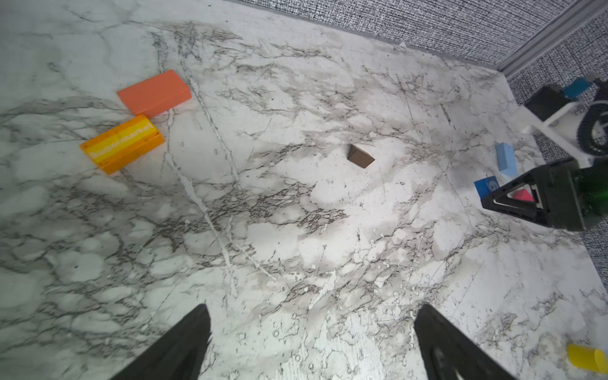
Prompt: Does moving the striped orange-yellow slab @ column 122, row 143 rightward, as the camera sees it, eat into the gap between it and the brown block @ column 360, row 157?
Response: Yes.

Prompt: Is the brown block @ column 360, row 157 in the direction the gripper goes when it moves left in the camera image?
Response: No.

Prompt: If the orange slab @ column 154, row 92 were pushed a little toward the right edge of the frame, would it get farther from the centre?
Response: No.

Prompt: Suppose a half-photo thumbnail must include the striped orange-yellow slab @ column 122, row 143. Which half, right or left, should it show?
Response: Left.

